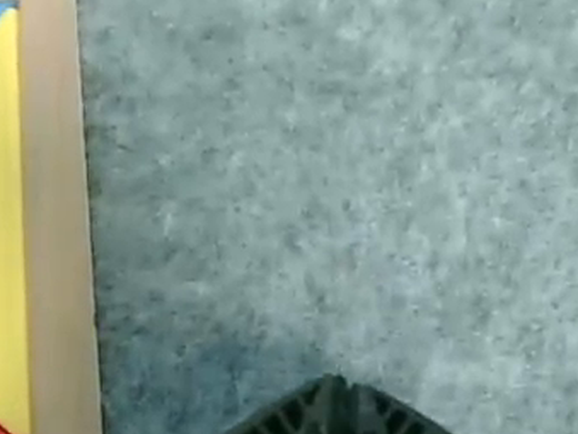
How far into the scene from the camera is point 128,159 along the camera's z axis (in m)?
0.17

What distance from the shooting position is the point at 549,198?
149 millimetres

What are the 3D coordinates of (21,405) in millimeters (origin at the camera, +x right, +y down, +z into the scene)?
(-50, 36, 152)

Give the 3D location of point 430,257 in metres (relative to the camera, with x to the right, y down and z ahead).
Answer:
(0.028, 0.008, 0.151)

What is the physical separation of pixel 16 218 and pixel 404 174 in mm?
79

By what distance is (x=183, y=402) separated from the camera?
15.4 centimetres

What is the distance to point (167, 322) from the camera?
0.16 m

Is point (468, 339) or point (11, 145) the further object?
point (11, 145)

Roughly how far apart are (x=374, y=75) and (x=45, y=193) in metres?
0.07

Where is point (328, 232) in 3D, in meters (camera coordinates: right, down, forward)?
(0.008, 0.003, 0.157)

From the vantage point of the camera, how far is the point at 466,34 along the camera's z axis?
0.539ft

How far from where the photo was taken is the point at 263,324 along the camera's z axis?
0.15 meters

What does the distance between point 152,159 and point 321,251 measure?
4.3cm

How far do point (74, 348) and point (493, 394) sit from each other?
0.08 meters

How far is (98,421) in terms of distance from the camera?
0.15 meters

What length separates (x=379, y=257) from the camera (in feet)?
0.50

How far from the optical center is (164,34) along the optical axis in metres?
0.18

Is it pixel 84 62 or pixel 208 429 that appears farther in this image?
pixel 84 62

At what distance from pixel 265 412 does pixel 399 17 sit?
0.10 m

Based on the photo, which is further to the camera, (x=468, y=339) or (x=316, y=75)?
(x=316, y=75)
